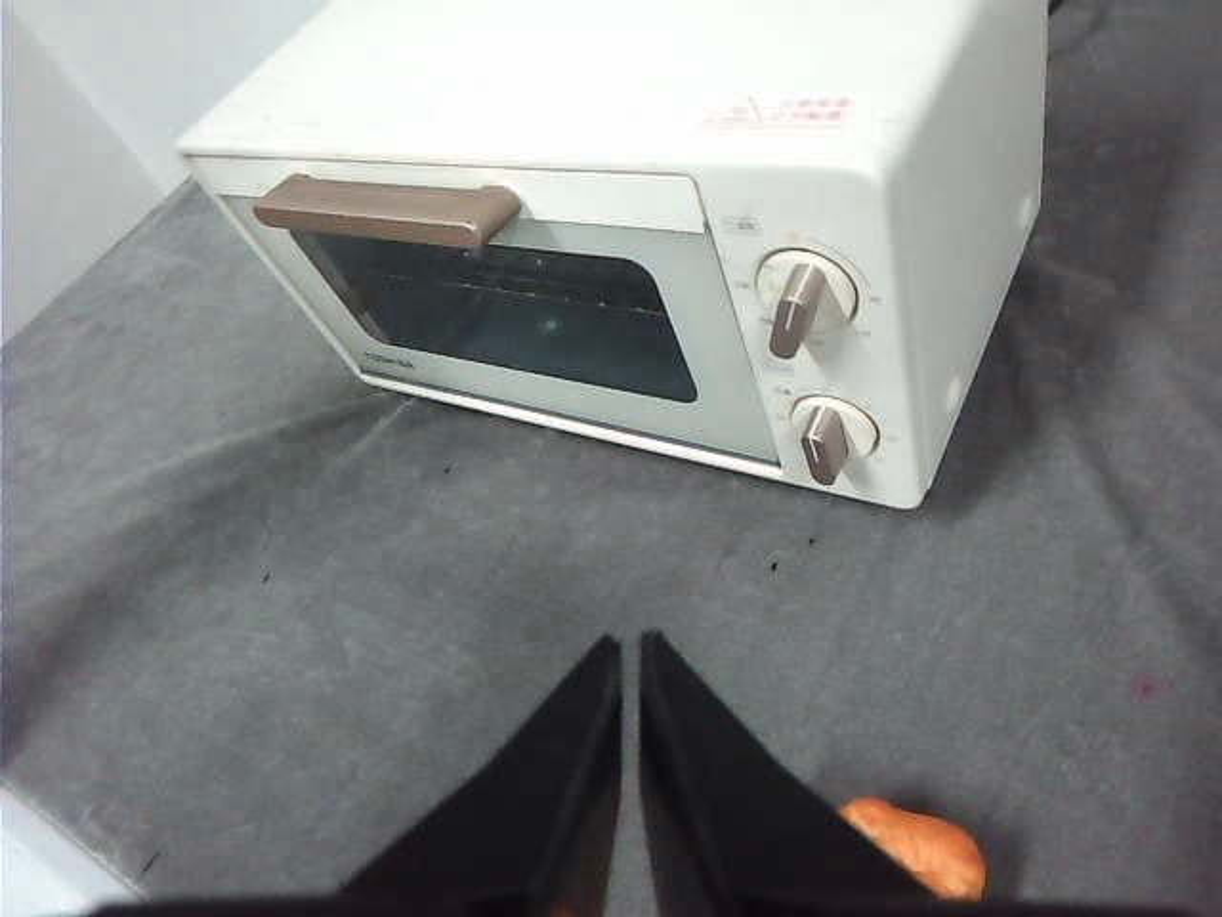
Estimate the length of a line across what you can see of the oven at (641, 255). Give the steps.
Physical span ≈ 40.5 cm
Endpoints: (258, 255), (1020, 255)
Span in the image = 1020 - 258 = 762 px
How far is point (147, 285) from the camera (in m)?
0.783
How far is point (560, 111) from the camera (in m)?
0.323
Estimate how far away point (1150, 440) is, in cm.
38.9
